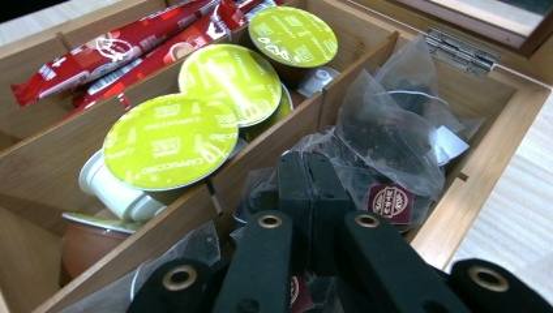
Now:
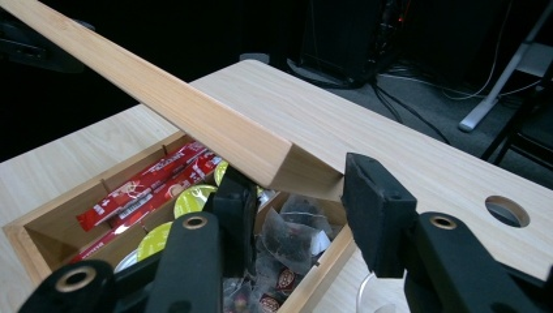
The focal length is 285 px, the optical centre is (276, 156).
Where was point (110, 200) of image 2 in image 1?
[66, 58]
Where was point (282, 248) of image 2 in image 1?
[378, 149]
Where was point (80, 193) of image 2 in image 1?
[19, 51]
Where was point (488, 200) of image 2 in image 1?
out of view
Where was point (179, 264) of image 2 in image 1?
on the gripper
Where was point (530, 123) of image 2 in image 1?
out of view
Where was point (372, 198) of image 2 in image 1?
on the gripper
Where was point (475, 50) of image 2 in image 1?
out of view
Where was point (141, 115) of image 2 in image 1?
out of view
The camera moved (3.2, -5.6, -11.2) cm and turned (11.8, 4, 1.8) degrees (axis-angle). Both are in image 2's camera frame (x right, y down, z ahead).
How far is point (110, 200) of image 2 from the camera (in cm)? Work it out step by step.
In image 1: (66, 58)
Lens distortion: small
Without the rotation = (66, 58) rotated by (-11.8, -4, -1.8) degrees = (42, 123)
Shift in y = 123 - 200 = -77 px
Pixels from centre = 123 - 156 = -33 px
Depth = (focal length × move down - pixels from centre × move ahead) / shift = (285 × (-5.6) - (-33) × (-11.2)) / (-77) = (-1596 - 369.6) / (-77) = -1965.6 / (-77) = 25.5 cm
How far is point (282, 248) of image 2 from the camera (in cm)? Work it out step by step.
In image 1: (378, 149)
Lens distortion: small
Without the rotation = (378, 149) rotated by (-11.8, -4, -1.8) degrees = (358, 205)
Shift in x = 358 - 282 = 76 px
Pixels from centre = 358 - 276 = 82 px
Depth = (focal length × move right - pixels from centre × move ahead) / shift = (285 × 3.2 - 82 × (-11.2)) / 76 = (912 - (-918.4)) / 76 = 1830.4 / 76 = 24.1 cm
